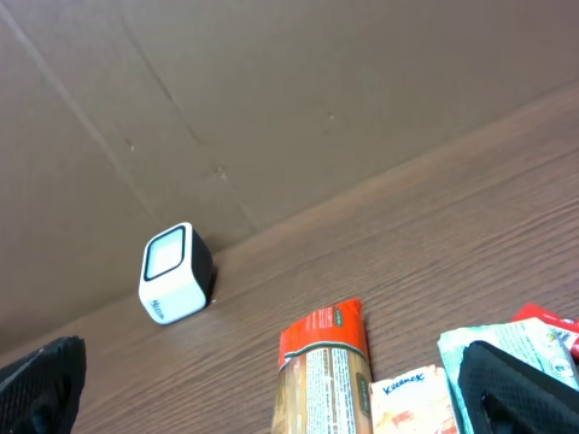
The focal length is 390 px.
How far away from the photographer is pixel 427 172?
53.5 cm

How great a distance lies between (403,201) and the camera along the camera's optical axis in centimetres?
50.5

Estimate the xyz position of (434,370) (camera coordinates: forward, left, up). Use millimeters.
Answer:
(260, -95, -101)

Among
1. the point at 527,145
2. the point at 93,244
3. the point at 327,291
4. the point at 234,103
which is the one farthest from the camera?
the point at 93,244

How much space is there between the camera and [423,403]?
243 mm

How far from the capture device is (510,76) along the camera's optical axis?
539 millimetres

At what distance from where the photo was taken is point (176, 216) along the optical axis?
2.147 ft

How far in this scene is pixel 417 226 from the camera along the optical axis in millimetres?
446

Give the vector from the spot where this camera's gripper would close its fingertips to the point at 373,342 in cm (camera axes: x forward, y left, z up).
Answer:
(24.2, -7.5, -7.3)

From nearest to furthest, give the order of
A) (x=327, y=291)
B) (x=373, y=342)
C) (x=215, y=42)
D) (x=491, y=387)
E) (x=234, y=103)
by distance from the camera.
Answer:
1. (x=491, y=387)
2. (x=373, y=342)
3. (x=327, y=291)
4. (x=215, y=42)
5. (x=234, y=103)

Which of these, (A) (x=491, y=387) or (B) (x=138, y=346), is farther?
(B) (x=138, y=346)

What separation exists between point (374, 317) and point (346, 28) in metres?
0.38

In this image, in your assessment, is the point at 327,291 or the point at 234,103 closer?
the point at 327,291

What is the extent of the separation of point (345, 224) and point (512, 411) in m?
0.46

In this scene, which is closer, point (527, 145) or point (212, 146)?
point (527, 145)

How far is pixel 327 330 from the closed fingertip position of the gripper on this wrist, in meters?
0.23

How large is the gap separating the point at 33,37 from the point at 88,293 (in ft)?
1.48

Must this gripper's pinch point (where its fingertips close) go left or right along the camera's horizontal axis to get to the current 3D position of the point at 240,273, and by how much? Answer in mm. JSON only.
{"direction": "left", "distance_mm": 67}

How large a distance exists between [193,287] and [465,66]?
0.47m

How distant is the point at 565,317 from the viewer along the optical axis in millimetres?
273

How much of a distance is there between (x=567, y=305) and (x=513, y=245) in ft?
0.27

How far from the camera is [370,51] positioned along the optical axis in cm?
53.1

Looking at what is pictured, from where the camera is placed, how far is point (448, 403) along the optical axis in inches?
9.32

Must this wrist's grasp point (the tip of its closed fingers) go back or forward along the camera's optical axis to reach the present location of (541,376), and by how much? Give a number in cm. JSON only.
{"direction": "back", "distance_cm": 2.1}

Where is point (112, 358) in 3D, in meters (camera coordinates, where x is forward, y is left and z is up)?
(0.544, 0.251, -0.201)

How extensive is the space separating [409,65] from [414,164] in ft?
0.45

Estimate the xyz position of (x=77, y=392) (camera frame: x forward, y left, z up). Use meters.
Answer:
(0.091, 0.050, -0.042)
